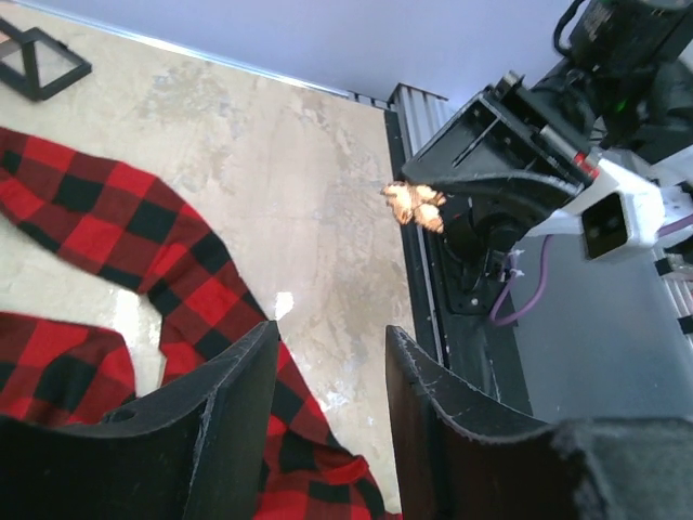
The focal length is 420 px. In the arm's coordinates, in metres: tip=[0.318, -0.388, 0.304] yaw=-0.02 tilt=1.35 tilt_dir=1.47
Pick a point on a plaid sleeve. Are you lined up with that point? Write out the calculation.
Plaid sleeve: at (106, 216)
Spot straight below the gripper: (227, 428)
Offset right in the picture ≈ -0.144 m
Offset up in the picture ≈ 0.185 m
Picture right, in the arm's axes = (cos(yaw), sin(yaw)) = (cos(-0.02), sin(-0.02)) = (1.000, -0.020)
Picture up, in the arm's axes = (-sin(yaw), cos(yaw)) = (0.020, 1.000)
Move = offset right × picture right + offset up × picture up = -0.144 × (1.000, -0.020) + 0.185 × (0.020, 1.000) = (-0.140, 0.188) m
New position = tip + move = (0.318, -0.388) + (-0.140, 0.188) = (0.178, -0.200) m
Length of the move = √((-0.140)² + 0.188²) = 0.234 m
Lined up (within 0.02 m)? 0.234 ≥ 0.02, so no
